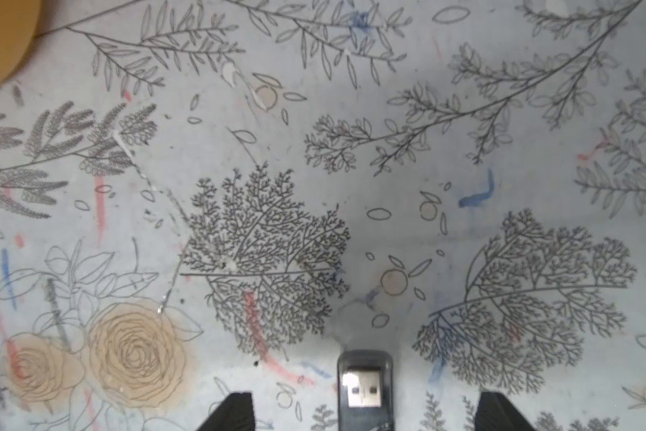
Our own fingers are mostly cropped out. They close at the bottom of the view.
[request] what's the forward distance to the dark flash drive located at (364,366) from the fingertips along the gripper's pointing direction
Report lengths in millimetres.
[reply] 23mm
